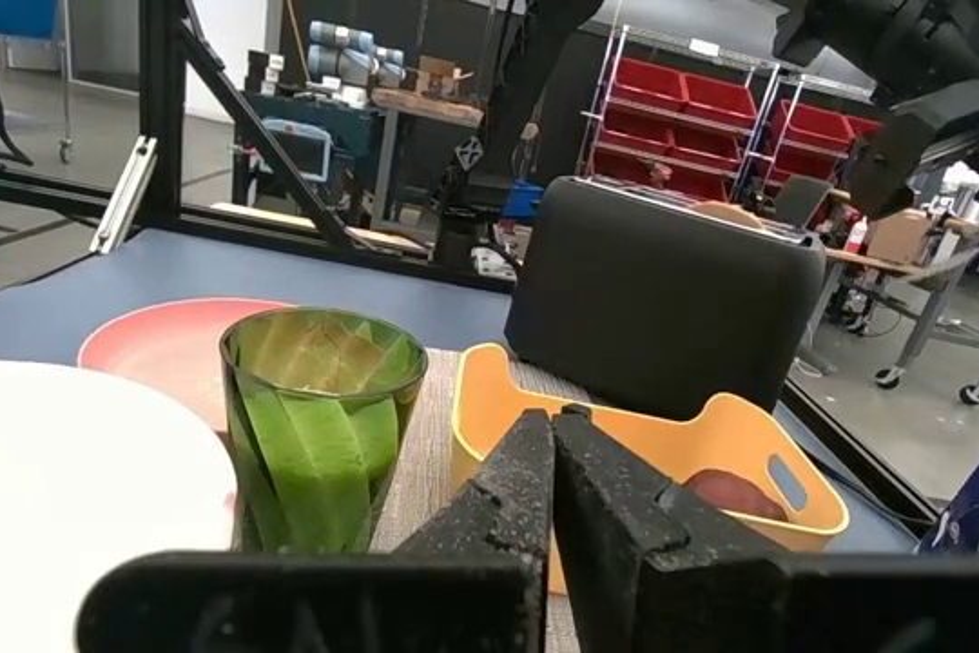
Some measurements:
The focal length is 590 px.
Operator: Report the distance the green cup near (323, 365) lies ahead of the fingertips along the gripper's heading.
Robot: About 177 millimeters.
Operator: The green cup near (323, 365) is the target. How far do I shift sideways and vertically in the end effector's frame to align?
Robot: Move 94 millimeters left and 66 millimeters down.
